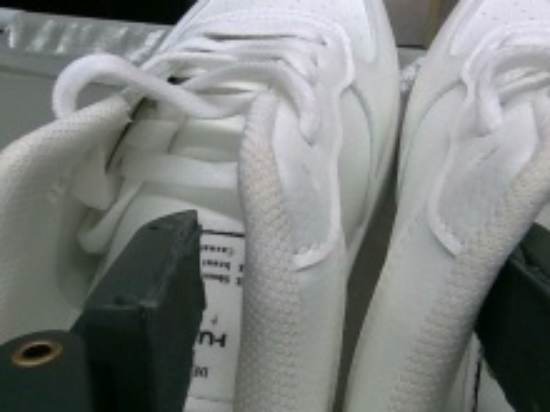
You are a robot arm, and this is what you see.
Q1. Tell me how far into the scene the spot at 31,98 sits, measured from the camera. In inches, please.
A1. About 10.5 inches

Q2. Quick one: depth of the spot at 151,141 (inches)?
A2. About 5.6 inches

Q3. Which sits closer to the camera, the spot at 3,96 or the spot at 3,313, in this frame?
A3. The spot at 3,313

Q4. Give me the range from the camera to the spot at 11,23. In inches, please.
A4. About 11.7 inches

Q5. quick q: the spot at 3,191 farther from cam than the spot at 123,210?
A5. No

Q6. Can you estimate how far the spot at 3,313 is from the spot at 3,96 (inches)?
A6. About 7.8 inches

